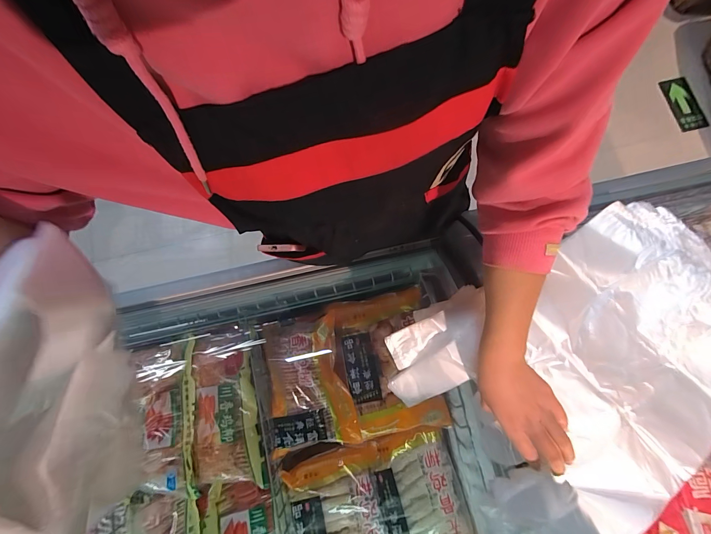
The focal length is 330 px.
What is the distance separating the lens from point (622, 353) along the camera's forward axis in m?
0.447

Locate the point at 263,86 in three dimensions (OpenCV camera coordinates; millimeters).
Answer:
(-58, -114, 206)

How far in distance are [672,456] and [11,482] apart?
657 mm

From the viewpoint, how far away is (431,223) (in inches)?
23.07

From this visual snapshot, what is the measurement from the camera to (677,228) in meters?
0.513

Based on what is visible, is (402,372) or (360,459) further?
(360,459)

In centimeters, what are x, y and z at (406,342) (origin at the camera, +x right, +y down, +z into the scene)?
(7.5, 11.1, 48.3)

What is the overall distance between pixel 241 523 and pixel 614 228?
37.11 inches

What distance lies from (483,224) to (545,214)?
6.9cm

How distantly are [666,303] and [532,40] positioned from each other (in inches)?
17.71

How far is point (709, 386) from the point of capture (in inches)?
16.95

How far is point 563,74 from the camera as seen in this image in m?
0.241

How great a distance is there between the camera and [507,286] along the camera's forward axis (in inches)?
14.28

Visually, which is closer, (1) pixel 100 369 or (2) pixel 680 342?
(1) pixel 100 369

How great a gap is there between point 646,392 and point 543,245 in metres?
0.268

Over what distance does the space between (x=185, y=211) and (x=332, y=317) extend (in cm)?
50.1

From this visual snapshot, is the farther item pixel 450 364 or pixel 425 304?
pixel 425 304

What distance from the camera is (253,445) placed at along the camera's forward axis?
759mm

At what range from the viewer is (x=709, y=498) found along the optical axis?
816 millimetres

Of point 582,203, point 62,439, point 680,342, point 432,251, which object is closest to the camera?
point 62,439

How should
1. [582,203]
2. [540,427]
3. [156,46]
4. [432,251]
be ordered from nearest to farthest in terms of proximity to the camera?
1. [156,46]
2. [582,203]
3. [540,427]
4. [432,251]

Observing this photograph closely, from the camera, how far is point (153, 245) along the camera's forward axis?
5.286ft

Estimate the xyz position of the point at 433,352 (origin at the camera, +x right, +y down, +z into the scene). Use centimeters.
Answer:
(11.1, 12.1, 46.6)
